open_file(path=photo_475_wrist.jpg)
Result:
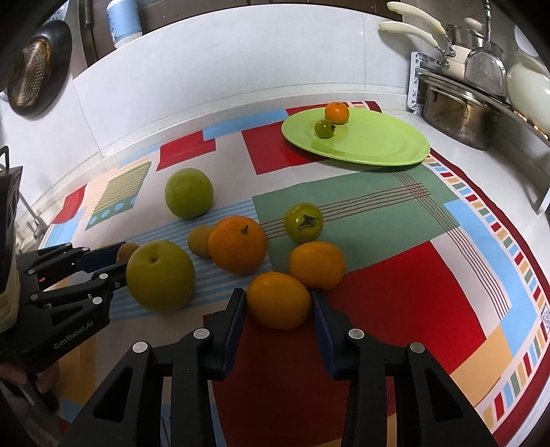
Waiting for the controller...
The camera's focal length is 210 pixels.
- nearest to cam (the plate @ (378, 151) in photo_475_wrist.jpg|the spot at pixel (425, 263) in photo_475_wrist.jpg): The spot at pixel (425, 263) in photo_475_wrist.jpg
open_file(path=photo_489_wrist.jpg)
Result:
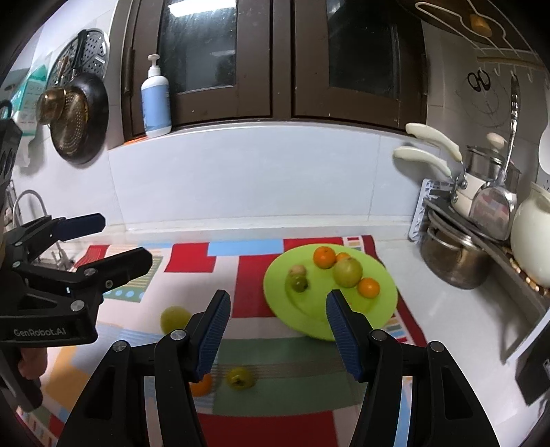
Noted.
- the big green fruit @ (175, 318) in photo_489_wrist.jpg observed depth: 23.6 cm
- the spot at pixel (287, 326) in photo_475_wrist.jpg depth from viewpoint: 10.8 cm
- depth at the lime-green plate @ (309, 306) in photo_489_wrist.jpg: 30.6 cm
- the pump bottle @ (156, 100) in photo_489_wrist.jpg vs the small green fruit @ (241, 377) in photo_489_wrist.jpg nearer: The small green fruit
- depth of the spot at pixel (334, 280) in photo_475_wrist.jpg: 12.1 cm
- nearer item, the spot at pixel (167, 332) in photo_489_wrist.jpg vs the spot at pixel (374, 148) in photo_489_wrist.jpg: The spot at pixel (167, 332) in photo_489_wrist.jpg
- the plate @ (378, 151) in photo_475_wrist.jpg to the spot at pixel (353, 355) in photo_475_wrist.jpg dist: 25.5 cm
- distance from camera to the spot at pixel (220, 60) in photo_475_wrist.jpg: 26.5 cm
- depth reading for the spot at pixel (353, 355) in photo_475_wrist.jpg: 6.6 cm
